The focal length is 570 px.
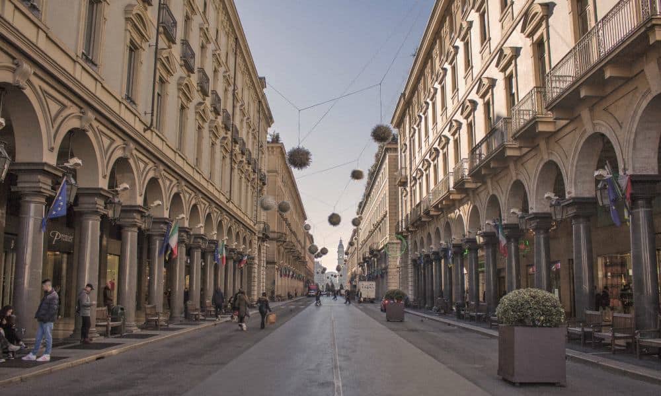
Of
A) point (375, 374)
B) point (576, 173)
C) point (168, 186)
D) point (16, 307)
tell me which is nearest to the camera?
point (375, 374)

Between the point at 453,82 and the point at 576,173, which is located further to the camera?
the point at 453,82

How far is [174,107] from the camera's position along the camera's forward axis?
26.2 meters

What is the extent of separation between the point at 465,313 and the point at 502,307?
2042cm

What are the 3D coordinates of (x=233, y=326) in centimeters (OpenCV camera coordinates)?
(-450, 598, 2641)

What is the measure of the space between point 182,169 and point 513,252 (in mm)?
15327

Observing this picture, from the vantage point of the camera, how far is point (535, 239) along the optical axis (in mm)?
21312

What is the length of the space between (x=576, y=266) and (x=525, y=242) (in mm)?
12734

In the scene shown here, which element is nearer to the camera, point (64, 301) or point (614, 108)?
point (614, 108)

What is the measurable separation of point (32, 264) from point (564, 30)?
676 inches

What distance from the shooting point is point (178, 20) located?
26.3 m

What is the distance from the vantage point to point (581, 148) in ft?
57.7

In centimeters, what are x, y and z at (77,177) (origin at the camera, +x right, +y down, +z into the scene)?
(-779, -64, 1744)

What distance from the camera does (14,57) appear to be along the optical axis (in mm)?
12492

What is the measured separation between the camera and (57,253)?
78.4 feet

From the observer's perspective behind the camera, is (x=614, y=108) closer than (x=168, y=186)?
Yes

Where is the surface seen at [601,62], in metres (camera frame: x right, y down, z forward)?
(6.88, -3.45, 14.40)

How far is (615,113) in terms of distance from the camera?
15492 mm

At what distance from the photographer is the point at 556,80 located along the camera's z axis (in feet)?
57.7

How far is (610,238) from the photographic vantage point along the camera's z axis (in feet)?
76.7

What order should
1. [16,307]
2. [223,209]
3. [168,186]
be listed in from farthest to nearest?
1. [223,209]
2. [168,186]
3. [16,307]

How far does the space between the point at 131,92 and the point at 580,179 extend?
52.0ft

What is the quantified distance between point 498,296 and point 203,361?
23.4 metres
